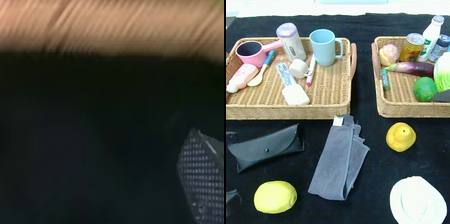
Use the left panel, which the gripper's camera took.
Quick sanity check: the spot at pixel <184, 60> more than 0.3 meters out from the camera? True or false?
false

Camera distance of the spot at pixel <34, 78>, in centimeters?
about 25.3 centimeters

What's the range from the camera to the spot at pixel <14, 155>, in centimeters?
about 25.2 centimeters

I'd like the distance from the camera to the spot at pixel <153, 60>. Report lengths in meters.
about 0.255 meters

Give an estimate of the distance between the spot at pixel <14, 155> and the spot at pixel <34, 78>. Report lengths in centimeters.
about 4.3 centimeters

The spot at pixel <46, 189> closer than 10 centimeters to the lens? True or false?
false

